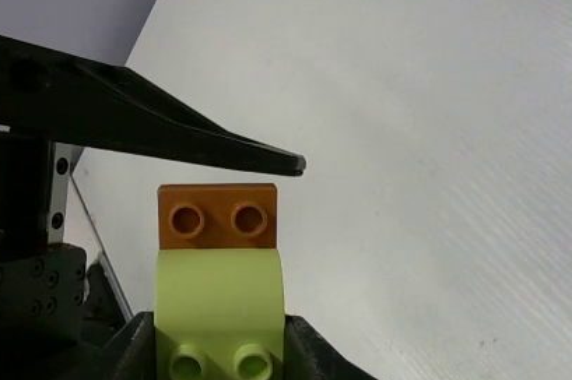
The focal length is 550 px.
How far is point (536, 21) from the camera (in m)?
0.304
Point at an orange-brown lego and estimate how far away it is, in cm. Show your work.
Location: (202, 215)
Edges: (158, 217), (276, 217)
Size in pixels = 276 − 158 = 118 px
True size ≈ 3.1 cm
Distance = focal length × true size / size in pixels = 550 × 3.1 / 118 = 14.4 cm
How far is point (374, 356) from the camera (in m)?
0.359
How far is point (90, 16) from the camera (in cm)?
63.9
